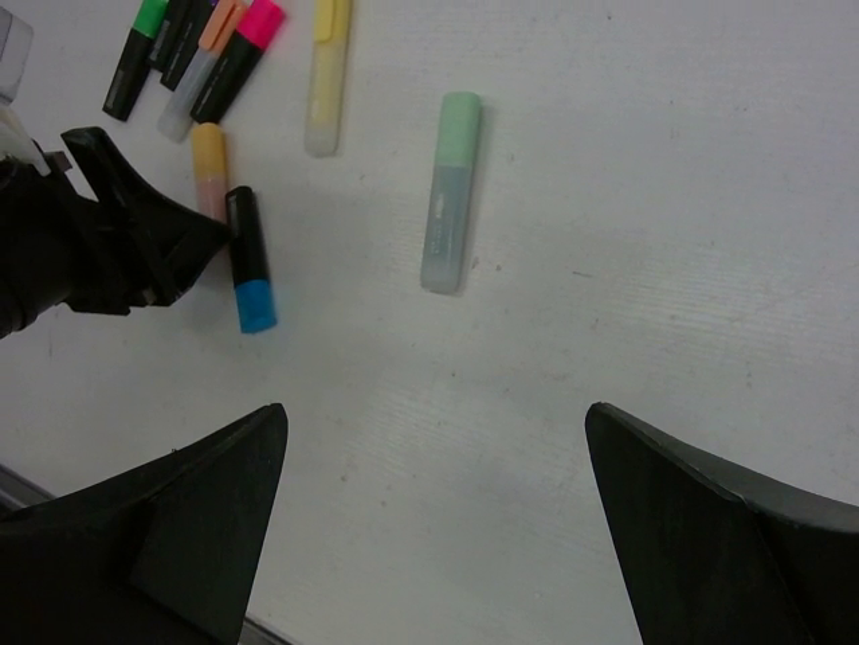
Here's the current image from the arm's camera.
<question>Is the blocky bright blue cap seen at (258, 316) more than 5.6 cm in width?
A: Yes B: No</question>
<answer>B</answer>
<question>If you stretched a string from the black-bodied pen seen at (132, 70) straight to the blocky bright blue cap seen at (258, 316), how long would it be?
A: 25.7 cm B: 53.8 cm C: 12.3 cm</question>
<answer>A</answer>
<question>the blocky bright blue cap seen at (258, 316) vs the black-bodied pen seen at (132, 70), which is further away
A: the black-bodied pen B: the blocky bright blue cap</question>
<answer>A</answer>
